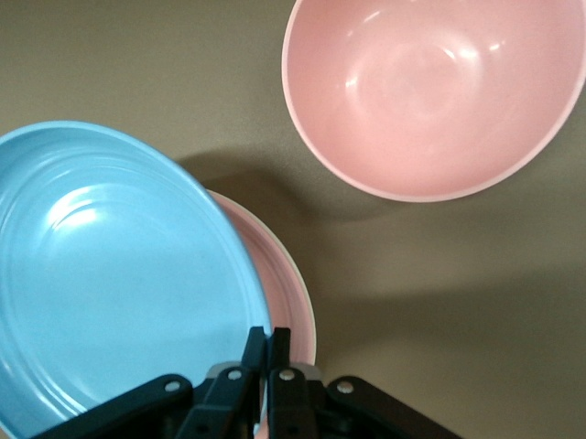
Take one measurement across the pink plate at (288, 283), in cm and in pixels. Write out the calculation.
Actual size ≈ 10.9 cm
Opposite edges: (242, 206), (314, 359)
Apparent size = √((314 - 242)² + (359 - 206)²) = 169 px
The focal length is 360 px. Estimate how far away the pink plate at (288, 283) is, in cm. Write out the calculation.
Depth = focal length · actual size / apparent size = 360 · 10.9 / 169 = 23.2 cm
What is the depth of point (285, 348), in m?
0.139
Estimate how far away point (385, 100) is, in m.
0.210
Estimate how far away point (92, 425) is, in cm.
9.4
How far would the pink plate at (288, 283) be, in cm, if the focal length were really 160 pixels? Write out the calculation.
Depth = focal length · actual size / apparent size = 160 · 10.9 / 169 = 10.3 cm
